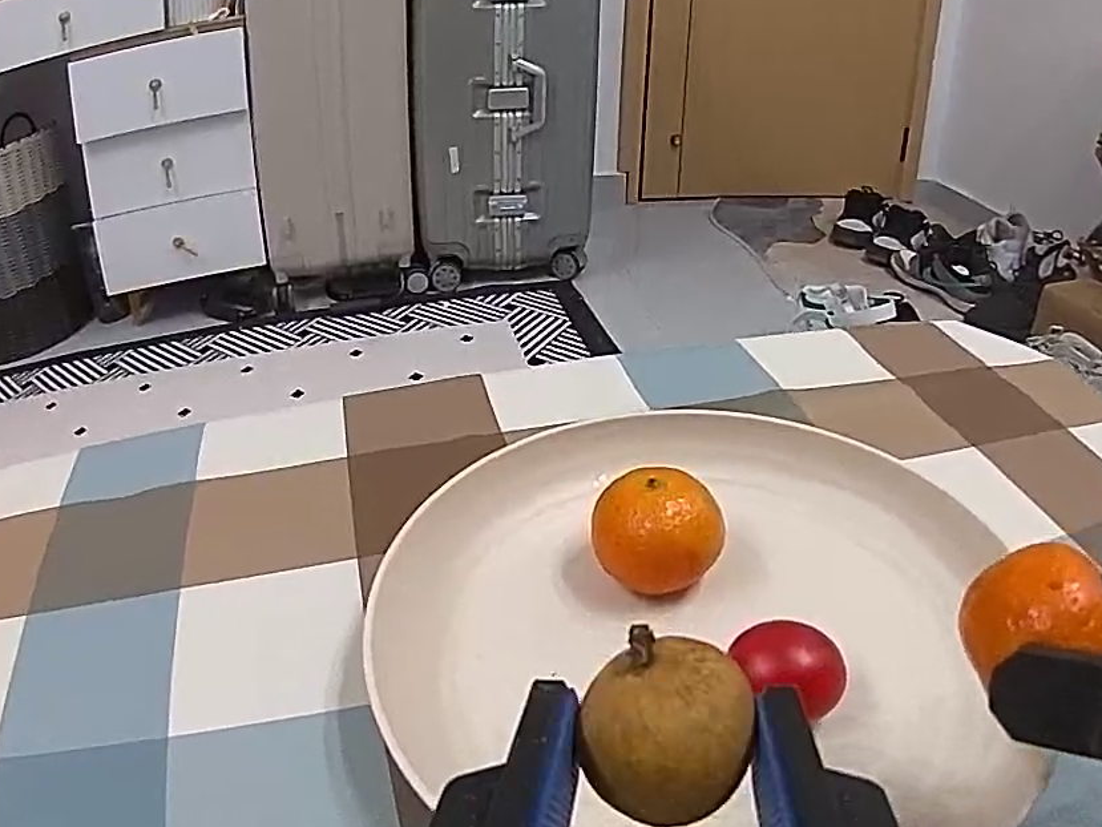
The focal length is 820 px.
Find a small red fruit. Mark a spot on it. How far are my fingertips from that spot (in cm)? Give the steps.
Where the fingertips would meet: at (663, 706), depth ≈ 13.1 cm
Small red fruit: at (779, 654), depth ≈ 20.6 cm
Ahead = object depth - fingertip depth = 20.6 - 13.1 = 7.5 cm
Right of the fingertips ≈ 3.0 cm
Down from the fingertips ≈ 0.7 cm
Distance = √(ahead² + right² + down²) = √(7.5² + 3.0² + 0.7²) = 8.1 cm
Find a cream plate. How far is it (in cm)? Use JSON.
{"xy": [491, 593], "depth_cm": 24.8}
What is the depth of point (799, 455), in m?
0.30
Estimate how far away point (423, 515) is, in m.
0.24
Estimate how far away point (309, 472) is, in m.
0.30
